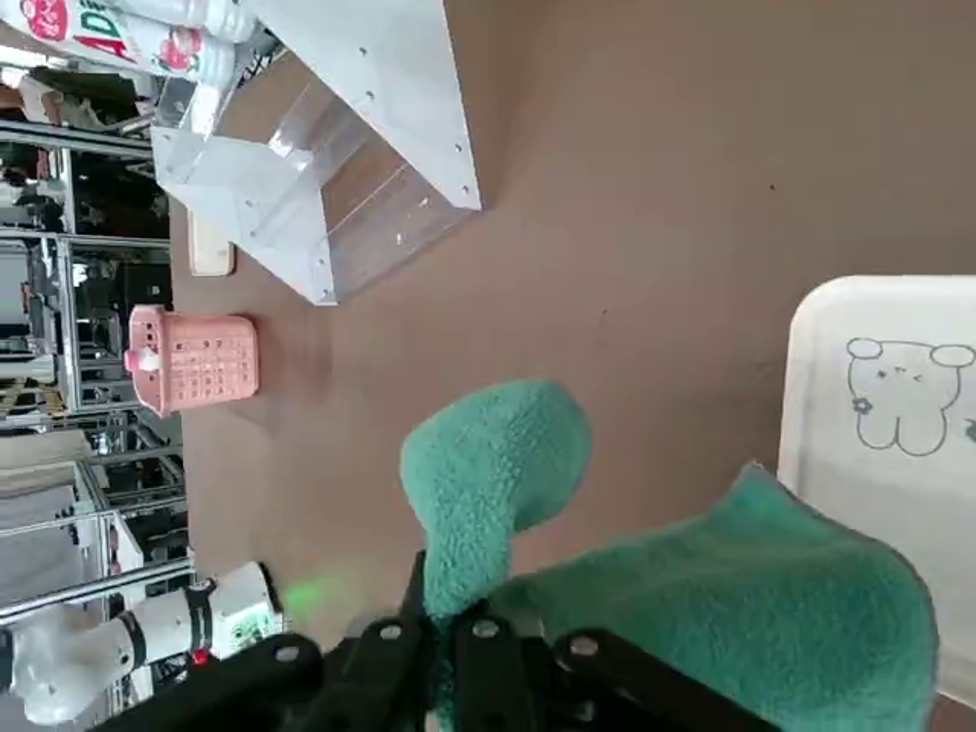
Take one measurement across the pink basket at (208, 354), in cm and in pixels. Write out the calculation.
Actual size ≈ 15.9 cm
Edge pixels: (191, 316), (191, 406)
Size in pixels = 406 - 316 = 90 px
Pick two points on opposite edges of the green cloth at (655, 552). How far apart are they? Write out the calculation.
Actual size ≈ 14.7 cm
Edge pixels: (402, 471), (936, 643)
Size in pixels = √((936 - 402)² + (643 - 471)²) = 561 px
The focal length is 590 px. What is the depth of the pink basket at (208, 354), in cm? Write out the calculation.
Distance from the camera = focal length · actual size / size in pixels = 590 · 15.9 / 90 = 104.2 cm
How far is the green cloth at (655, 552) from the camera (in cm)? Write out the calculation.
Distance from the camera = focal length · actual size / size in pixels = 590 · 14.7 / 561 = 15.5 cm
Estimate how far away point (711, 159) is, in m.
0.41
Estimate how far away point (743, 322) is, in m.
0.40
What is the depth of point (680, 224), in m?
0.43
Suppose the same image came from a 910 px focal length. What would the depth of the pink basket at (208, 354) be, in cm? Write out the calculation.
Distance from the camera = focal length · actual size / size in pixels = 910 · 15.9 / 90 = 160.8 cm
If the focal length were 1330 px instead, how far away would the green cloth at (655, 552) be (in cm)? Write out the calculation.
Distance from the camera = focal length · actual size / size in pixels = 1330 · 14.7 / 561 = 34.9 cm
